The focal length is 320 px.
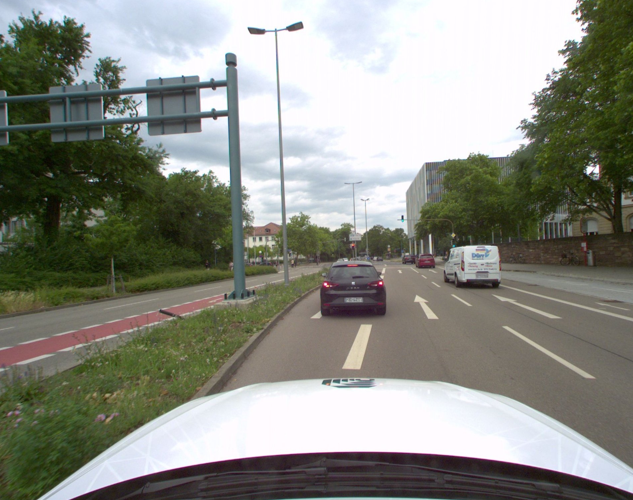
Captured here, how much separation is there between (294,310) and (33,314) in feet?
36.8

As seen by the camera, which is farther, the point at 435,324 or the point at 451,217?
the point at 451,217

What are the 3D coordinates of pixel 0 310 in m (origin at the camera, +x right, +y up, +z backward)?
(-11.75, -2.27, -13.16)

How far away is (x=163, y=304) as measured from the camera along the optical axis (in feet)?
43.9

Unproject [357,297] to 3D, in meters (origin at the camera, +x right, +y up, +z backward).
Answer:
(0.99, -1.13, -7.56)

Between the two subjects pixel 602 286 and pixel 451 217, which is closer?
pixel 602 286

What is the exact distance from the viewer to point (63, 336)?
324 inches

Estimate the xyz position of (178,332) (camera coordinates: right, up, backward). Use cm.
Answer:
(-267, -160, -658)

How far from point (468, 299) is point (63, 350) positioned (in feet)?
36.0

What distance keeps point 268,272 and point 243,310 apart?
31.8 meters

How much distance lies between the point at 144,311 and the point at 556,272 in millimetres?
22126

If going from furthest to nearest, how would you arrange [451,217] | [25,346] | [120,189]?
1. [451,217]
2. [120,189]
3. [25,346]

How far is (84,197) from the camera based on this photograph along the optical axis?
22.6 m

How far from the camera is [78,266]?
2328 centimetres

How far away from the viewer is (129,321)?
950 cm

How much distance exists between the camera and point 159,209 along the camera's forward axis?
35.6 m

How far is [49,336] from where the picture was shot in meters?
8.37

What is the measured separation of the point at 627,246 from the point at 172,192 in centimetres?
4049

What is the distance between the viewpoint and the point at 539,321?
7.00 m

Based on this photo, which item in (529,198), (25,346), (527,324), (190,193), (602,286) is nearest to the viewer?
(527,324)

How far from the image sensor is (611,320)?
680cm

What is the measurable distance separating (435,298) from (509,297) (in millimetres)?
2722

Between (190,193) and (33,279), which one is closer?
(33,279)
